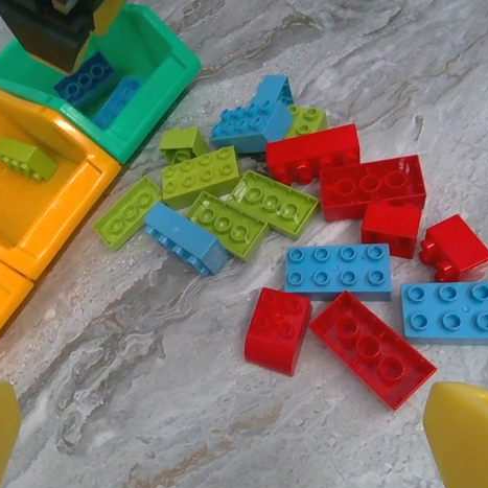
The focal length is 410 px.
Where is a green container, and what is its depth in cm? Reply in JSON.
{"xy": [140, 46], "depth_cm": 38.8}
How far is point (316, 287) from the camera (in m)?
0.255
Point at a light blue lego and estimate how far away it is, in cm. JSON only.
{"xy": [454, 312], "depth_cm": 21.9}
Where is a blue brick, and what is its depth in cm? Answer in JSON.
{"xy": [321, 272], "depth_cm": 25.4}
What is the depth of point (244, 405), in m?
0.259
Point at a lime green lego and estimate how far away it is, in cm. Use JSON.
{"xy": [240, 232], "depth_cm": 30.6}
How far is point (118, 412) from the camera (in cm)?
28.6
